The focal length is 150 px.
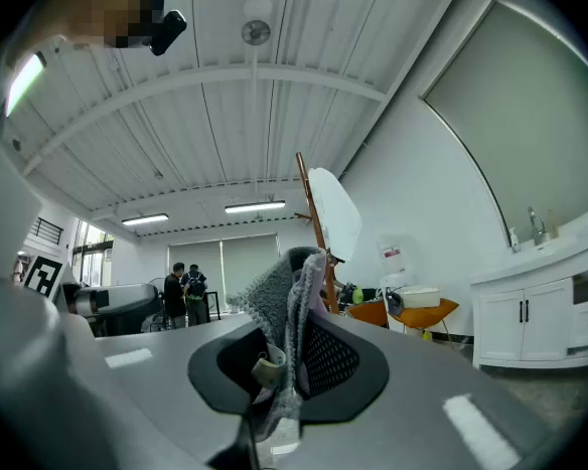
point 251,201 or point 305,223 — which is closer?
point 251,201

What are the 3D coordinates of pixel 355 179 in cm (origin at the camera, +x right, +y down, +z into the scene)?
(101.6, -91.2, 232.2)

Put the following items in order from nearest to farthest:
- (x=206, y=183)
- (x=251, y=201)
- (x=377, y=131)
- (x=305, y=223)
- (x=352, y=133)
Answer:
1. (x=377, y=131)
2. (x=352, y=133)
3. (x=206, y=183)
4. (x=251, y=201)
5. (x=305, y=223)

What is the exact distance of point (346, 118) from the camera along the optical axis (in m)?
1.673

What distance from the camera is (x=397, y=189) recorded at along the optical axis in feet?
5.271

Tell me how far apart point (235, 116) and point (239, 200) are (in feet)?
6.254

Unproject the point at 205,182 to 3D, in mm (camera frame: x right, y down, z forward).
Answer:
(-1546, -922, 2383)

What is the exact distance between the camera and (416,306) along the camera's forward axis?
0.986 m

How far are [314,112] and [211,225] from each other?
381.1cm

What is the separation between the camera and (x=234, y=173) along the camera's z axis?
235.4 centimetres

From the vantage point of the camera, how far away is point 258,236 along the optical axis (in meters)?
4.428

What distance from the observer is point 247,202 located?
129.07 inches

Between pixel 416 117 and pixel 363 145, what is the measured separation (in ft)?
2.972

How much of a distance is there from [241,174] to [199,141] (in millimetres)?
887

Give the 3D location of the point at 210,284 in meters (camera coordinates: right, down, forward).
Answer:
(-2.279, 1.353, 3.765)

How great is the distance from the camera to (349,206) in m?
0.590

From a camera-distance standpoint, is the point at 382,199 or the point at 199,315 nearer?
the point at 382,199

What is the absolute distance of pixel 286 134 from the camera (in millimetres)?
1838

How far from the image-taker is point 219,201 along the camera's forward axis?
3.023 metres

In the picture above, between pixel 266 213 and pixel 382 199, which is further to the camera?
pixel 266 213

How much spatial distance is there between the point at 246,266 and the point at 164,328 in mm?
2579

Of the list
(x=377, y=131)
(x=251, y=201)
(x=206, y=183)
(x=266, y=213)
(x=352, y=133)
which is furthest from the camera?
(x=266, y=213)

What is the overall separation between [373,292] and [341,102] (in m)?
2.631
